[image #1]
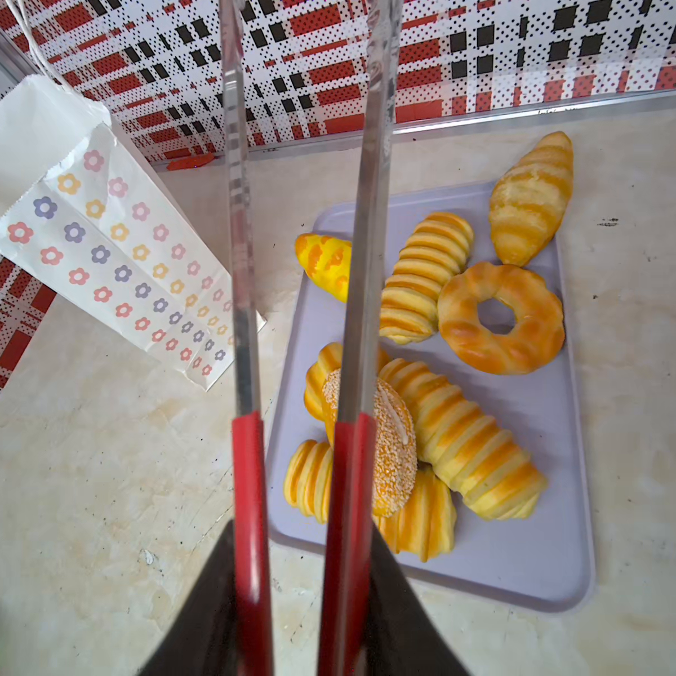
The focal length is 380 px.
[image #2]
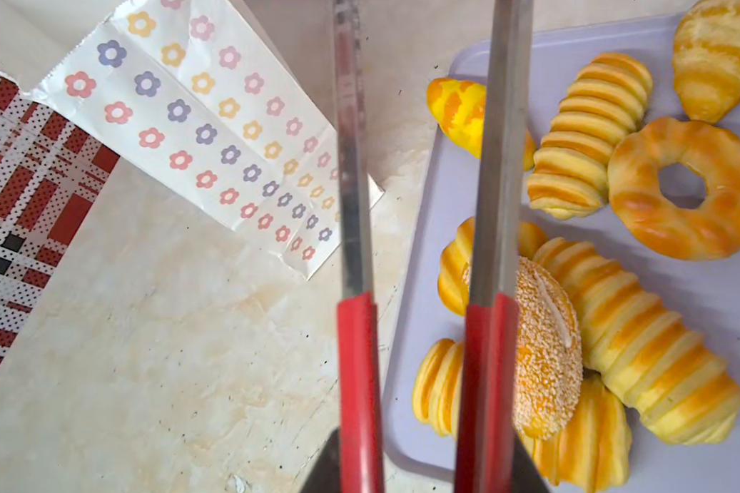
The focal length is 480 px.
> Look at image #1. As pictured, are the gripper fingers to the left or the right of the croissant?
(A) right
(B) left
(B) left
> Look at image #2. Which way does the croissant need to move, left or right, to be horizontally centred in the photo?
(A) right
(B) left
(B) left
